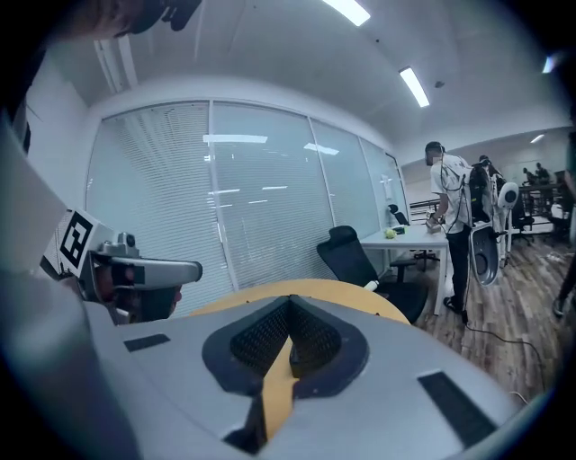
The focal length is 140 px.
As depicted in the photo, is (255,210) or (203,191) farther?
(255,210)

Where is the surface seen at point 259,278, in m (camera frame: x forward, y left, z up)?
(1.027, 0.235, -0.388)

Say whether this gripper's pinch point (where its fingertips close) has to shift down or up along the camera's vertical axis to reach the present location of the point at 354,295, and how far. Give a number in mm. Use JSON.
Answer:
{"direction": "down", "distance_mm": 257}

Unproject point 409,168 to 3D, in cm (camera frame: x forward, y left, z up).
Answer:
(301.4, -351.3, 177.4)

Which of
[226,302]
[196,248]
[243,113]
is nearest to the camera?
[226,302]

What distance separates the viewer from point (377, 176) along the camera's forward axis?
213.6 cm

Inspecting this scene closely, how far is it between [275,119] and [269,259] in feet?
4.532

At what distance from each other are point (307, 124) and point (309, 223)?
3.960 ft

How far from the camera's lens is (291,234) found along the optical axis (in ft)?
3.899

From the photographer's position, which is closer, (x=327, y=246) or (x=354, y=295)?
(x=354, y=295)

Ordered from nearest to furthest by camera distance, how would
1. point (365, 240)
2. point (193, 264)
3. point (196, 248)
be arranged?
1. point (193, 264)
2. point (196, 248)
3. point (365, 240)

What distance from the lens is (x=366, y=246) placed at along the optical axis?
1433 mm

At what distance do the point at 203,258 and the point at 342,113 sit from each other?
2795 mm

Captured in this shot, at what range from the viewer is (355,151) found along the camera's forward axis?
6.024 feet

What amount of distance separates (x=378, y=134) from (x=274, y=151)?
116.92 inches

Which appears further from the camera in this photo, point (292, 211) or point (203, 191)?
point (292, 211)

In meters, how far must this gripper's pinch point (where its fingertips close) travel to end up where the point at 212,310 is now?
0.766

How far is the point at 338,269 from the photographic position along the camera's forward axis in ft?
3.529

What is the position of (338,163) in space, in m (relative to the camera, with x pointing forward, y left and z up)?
(1.592, -0.631, 0.847)

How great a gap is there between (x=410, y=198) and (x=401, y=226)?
3226 mm

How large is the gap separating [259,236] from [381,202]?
2163mm

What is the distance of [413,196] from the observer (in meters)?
3.270

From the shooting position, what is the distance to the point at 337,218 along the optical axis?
1.473 meters

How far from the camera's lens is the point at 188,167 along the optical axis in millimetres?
804

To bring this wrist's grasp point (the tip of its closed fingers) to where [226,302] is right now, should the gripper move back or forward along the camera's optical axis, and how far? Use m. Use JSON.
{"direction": "forward", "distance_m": 0.598}

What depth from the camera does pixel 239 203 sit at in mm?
991

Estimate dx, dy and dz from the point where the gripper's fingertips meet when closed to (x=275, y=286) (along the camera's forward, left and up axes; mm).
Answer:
(747, 83, -323)
